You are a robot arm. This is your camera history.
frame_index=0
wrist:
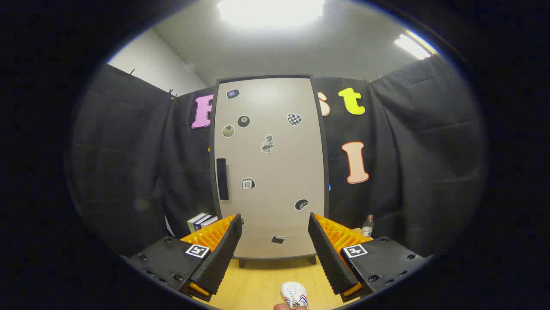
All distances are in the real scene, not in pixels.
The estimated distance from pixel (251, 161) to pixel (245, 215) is 20 cm.
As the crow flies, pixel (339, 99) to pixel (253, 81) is 77 cm.
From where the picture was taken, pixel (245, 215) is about 41 cm away.
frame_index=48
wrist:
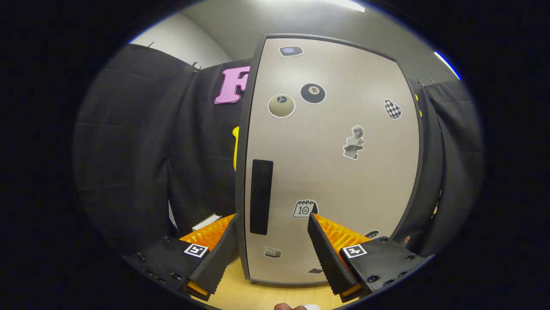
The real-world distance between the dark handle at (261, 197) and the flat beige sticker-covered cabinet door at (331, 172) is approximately 12 cm.
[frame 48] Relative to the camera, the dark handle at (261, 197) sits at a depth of 22 cm.
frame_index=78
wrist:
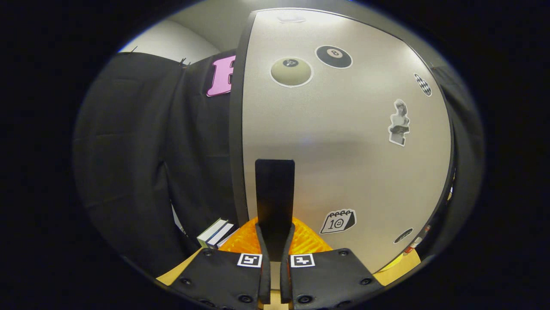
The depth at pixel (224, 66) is 62 cm.
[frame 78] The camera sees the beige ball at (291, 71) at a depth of 13 cm.
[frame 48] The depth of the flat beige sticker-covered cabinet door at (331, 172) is 21 cm.
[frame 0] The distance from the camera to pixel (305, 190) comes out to 43 cm.
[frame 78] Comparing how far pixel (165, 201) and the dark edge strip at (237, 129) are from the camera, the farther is pixel (165, 201).
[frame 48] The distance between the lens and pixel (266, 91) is 22 cm.
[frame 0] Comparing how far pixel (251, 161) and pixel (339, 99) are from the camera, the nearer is pixel (251, 161).
